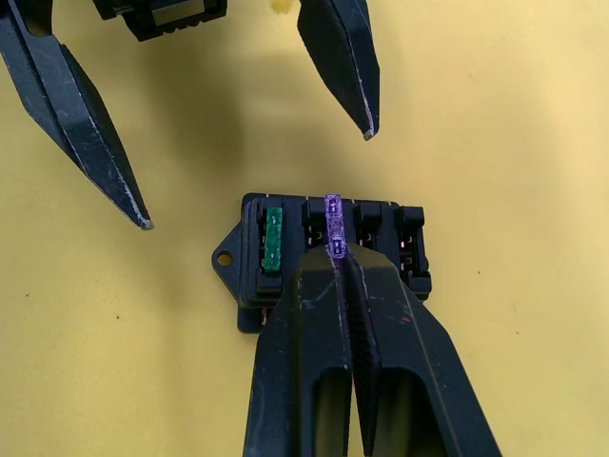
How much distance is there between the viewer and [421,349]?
62 mm

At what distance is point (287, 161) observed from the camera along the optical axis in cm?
15.9

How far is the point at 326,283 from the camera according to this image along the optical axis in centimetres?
7.3

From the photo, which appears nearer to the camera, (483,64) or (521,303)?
(521,303)

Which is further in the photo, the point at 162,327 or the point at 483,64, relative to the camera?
the point at 483,64

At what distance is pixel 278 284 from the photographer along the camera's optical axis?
0.388ft

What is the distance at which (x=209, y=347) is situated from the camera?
0.430ft

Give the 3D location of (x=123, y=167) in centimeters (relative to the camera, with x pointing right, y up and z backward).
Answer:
(-5.1, 1.6, -10.3)

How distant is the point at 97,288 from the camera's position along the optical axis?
12.8 centimetres

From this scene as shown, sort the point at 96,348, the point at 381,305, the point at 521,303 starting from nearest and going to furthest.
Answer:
the point at 381,305 → the point at 96,348 → the point at 521,303

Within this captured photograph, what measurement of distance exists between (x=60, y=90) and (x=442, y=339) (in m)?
0.11

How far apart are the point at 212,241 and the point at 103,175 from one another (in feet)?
0.17

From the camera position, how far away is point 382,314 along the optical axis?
6.7cm

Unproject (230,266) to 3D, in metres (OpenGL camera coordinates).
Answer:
(-0.028, -0.015, -0.136)

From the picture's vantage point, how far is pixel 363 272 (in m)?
0.08

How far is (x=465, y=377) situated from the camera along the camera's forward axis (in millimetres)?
61

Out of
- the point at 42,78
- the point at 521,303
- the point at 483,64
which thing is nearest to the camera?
the point at 42,78

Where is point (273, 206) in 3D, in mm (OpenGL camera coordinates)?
(-11, 7, -128)

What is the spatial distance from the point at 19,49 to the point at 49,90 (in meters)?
0.01

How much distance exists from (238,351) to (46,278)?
0.226ft

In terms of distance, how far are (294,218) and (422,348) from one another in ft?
0.25

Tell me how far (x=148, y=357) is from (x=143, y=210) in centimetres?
5.3

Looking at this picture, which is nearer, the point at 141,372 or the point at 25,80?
the point at 25,80
